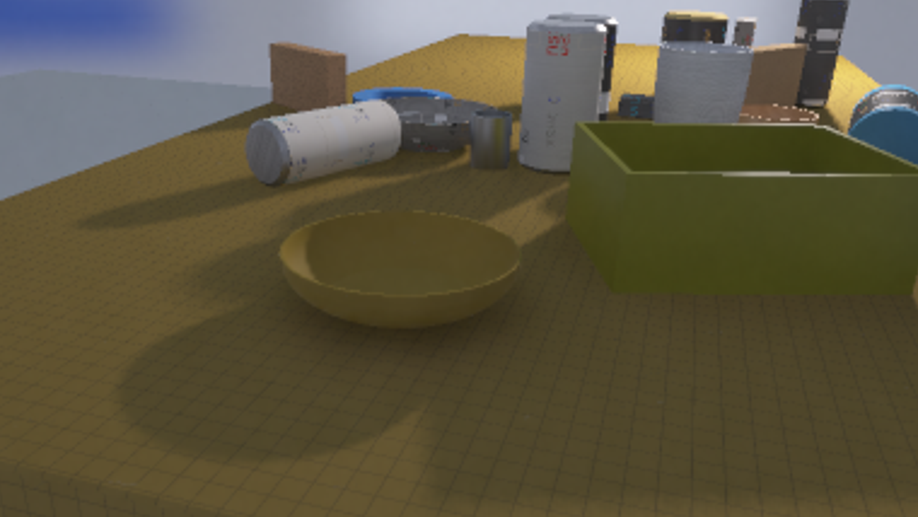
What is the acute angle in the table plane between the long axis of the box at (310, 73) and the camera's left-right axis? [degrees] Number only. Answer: 48
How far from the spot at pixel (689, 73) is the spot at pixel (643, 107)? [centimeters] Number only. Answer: 21
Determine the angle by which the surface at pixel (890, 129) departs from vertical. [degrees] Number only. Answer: 0
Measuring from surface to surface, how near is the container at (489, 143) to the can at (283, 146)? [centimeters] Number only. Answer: 6
